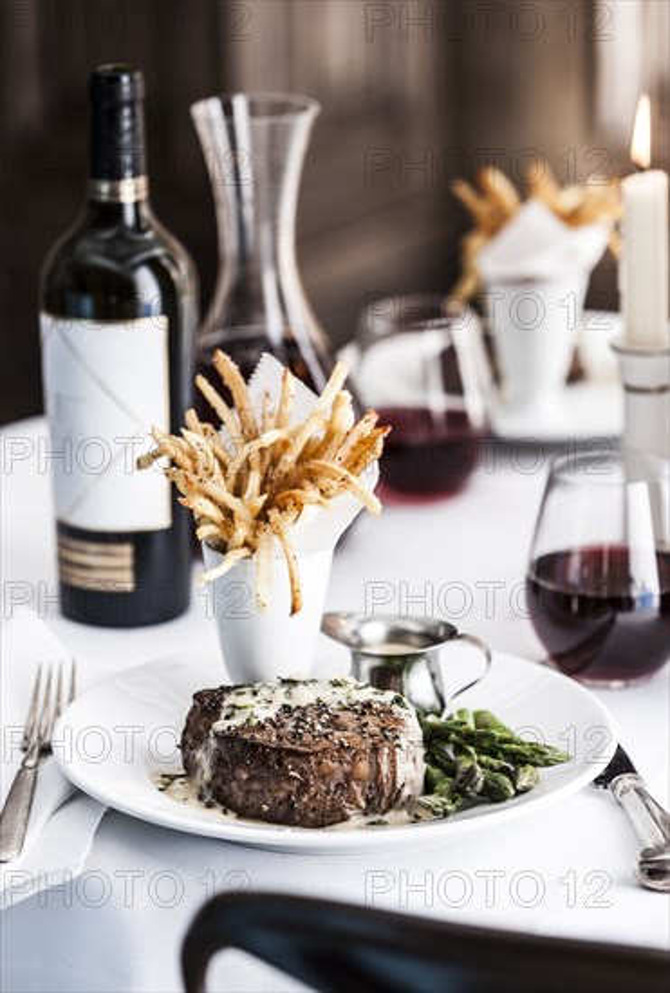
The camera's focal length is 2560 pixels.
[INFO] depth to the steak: 1.13 metres
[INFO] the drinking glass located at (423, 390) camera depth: 1.60 metres
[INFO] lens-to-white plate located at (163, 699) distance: 1.26 metres
